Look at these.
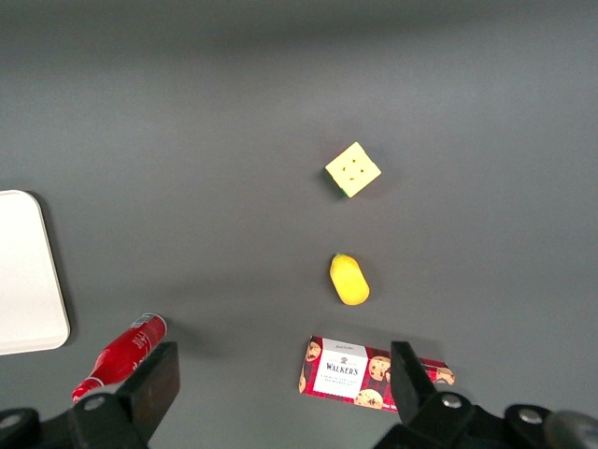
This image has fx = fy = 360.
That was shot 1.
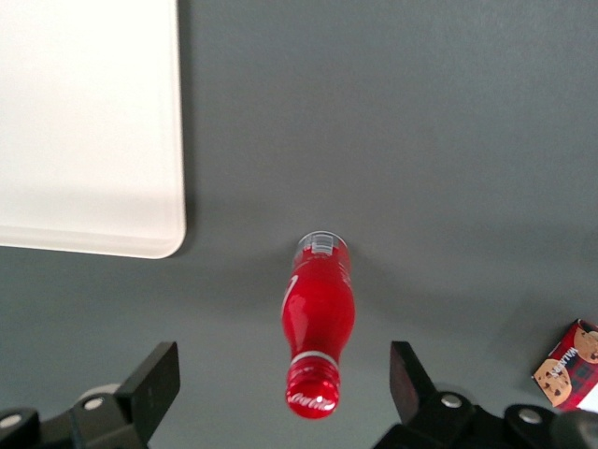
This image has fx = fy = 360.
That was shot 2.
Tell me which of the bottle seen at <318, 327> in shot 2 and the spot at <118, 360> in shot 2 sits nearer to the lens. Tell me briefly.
It's the bottle seen at <318, 327> in shot 2.

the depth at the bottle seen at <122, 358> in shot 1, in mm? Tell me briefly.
Close to 487 mm.

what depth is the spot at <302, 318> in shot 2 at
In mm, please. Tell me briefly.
Roughly 232 mm.

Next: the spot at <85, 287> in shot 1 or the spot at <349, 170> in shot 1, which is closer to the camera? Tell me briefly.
the spot at <349, 170> in shot 1

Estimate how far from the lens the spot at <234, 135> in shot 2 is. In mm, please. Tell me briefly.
Somewhere near 326 mm.

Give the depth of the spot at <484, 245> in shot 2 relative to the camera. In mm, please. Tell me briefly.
About 347 mm from the camera.

